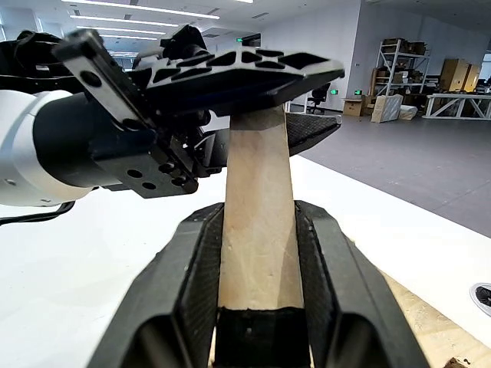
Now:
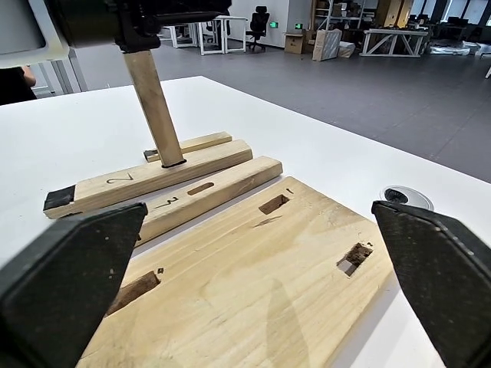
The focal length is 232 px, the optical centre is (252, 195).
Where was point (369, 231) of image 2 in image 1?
[465, 344]
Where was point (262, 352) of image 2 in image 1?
out of view
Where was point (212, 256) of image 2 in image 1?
hidden
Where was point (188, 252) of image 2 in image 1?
hidden
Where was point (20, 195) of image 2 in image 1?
[125, 246]
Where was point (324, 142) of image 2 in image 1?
[398, 221]
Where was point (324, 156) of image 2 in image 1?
[399, 238]
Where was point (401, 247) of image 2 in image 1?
on the gripper
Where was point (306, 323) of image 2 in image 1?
out of view
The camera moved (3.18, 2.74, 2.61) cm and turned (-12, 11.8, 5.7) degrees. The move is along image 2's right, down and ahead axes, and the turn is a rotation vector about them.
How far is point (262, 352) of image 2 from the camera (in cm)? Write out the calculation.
Same point in image 1: out of view, so can't triangulate
Depth by eye: about 12.8 cm
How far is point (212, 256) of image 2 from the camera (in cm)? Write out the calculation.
Same point in image 1: hidden, so can't triangulate
Depth by eye: about 17.9 cm
